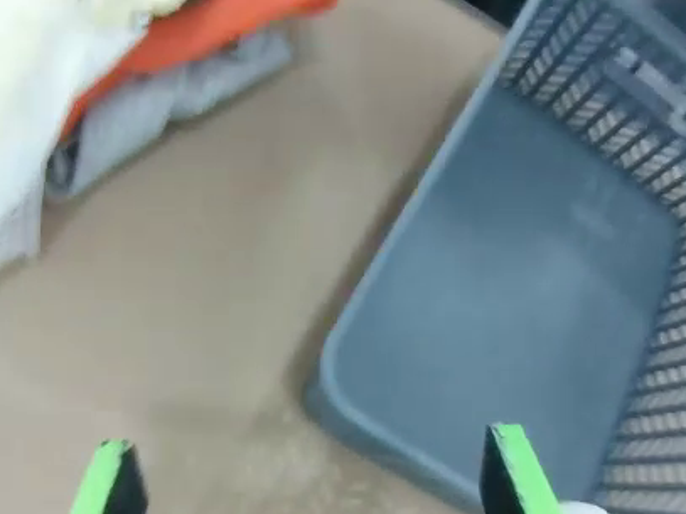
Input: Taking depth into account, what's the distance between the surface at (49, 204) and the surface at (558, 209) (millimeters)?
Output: About 339 millimeters.
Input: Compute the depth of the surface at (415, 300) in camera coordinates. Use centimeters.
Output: About 37.6 centimeters.
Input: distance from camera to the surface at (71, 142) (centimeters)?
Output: About 32.4 centimeters.
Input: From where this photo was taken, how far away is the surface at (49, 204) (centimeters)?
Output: About 34.3 centimeters.
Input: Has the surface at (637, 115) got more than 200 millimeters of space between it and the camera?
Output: Yes.
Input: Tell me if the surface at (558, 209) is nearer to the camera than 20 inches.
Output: Yes.
